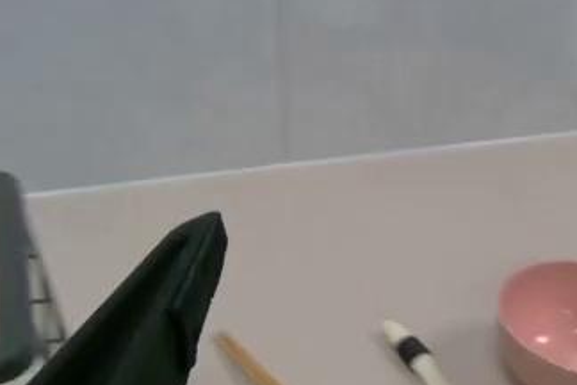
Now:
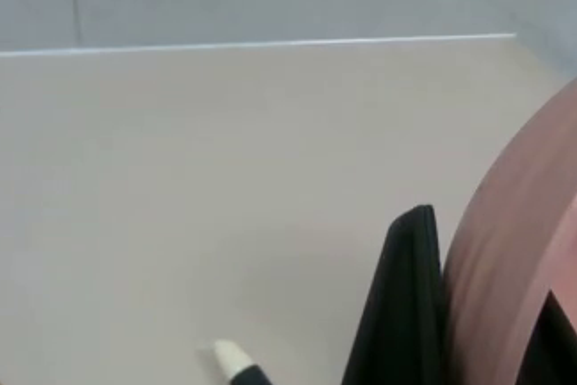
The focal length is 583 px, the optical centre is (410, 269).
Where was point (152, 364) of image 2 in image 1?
[338, 337]
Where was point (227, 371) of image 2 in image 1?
[391, 339]
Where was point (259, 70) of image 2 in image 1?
[411, 166]
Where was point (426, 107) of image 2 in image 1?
[548, 180]
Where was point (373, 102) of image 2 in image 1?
[502, 180]
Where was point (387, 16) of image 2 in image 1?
[510, 121]
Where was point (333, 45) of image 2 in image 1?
[468, 147]
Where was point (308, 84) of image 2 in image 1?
[449, 172]
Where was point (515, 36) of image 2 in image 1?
out of view
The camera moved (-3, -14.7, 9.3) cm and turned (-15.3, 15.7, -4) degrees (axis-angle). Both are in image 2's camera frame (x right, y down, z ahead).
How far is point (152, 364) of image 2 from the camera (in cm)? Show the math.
Match in image 1: (338, 337)
Lens distortion: small
Corrected for the turn = (338, 337) rotated by (15.3, -15.7, 4) degrees = (164, 167)
Disparity in y = 167 − 364 = -197 px
Pixels from centre = 167 − 269 = -102 px
Depth = (focal length × move down − pixels from centre × move ahead) ÷ disparity = (583 × (-14.7) − (-102) × 9.3) ÷ (-197) = (-8570.1 − (-948.6)) ÷ (-197) = -7621.5 ÷ (-197) = 38.7 cm
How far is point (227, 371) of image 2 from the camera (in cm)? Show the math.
Match in image 1: (391, 339)
Lens distortion: small
Corrected for the turn = (391, 339) rotated by (15.3, -15.7, 4) degrees = (225, 174)
Disparity in y = 174 − 371 = -197 px
Pixels from centre = 174 − 269 = -95 px
Depth = (focal length × move down − pixels from centre × move ahead) ÷ disparity = (583 × (-14.7) − (-95) × 9.3) ÷ (-197) = (-8570.1 − (-883.5)) ÷ (-197) = -7686.6 ÷ (-197) = 39.0 cm
